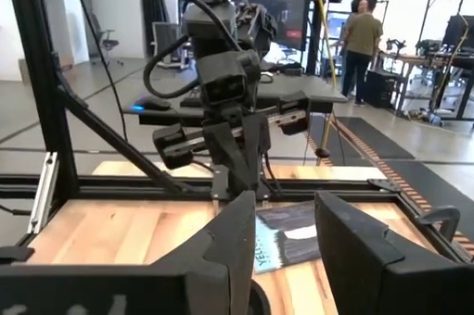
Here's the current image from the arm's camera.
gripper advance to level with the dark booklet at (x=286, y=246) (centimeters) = 33.5
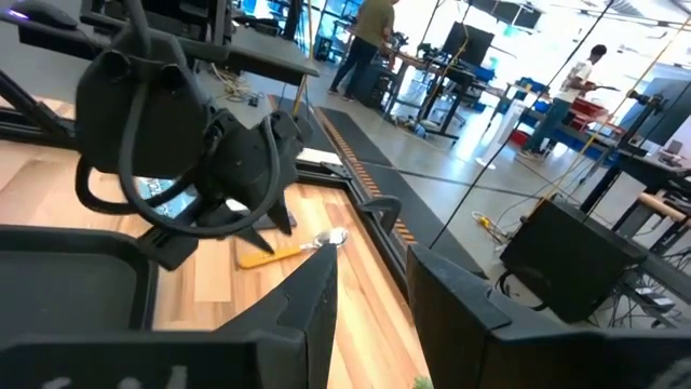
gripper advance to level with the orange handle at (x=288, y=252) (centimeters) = 35.1
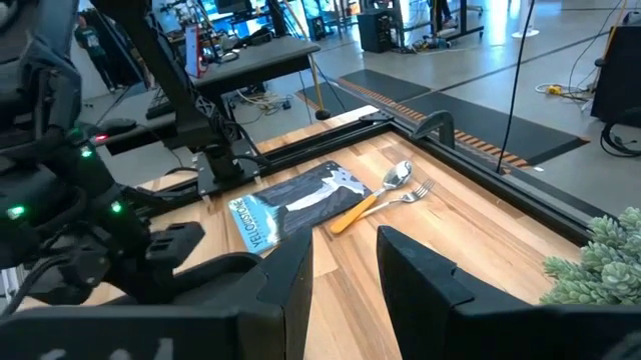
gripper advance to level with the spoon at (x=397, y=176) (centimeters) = 40.2
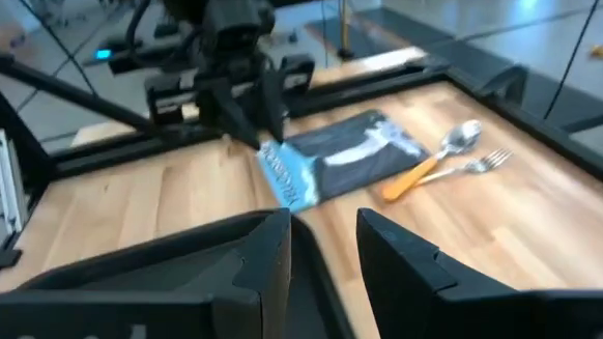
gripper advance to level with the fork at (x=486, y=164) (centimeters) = 30.3
